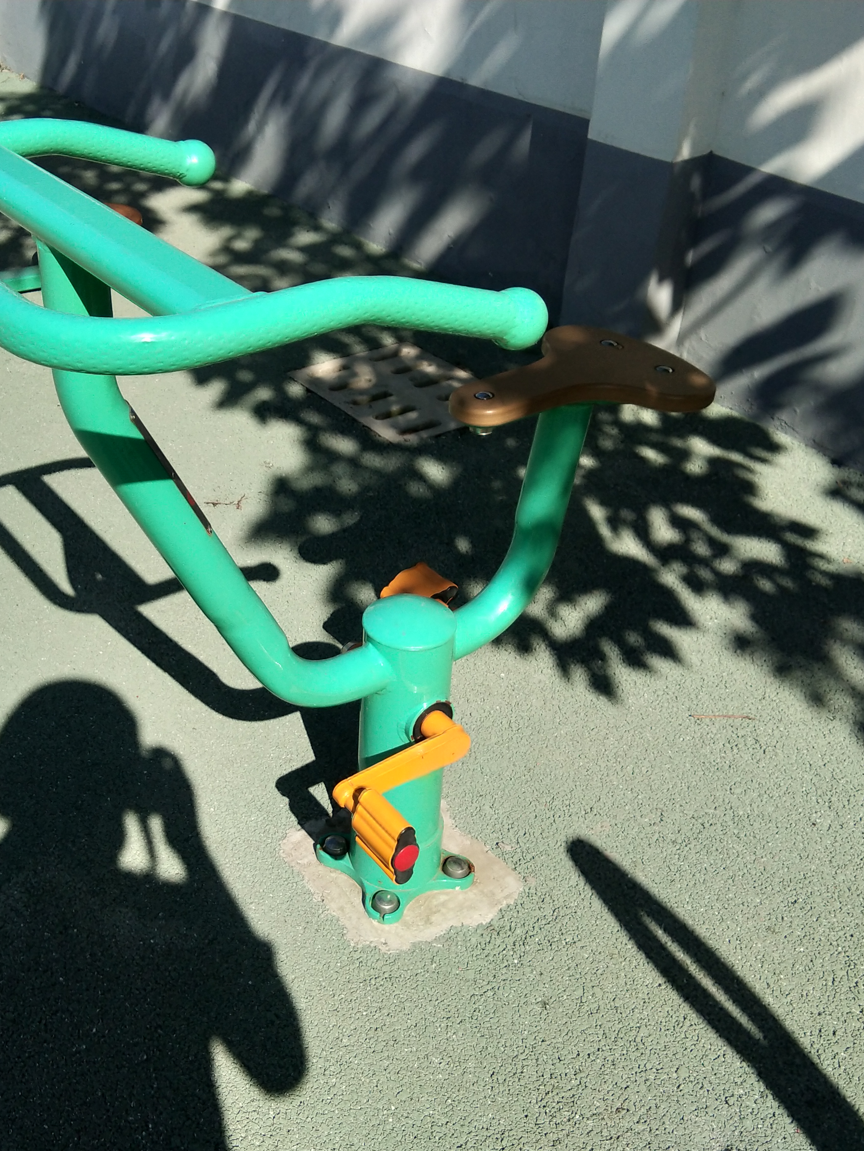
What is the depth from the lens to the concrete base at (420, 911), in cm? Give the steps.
Edge pixels: (281, 846), (521, 889)
Real span across the line of sight ≈ 32.9 cm
Span in pixels = √((521 - 281)² + (889 - 846)²) = 244 px
Focal length ≈ 1420 px
Distance from the camera = focal length · real span / span in pixels = 1420 · 32.9 / 244 = 191.5 cm
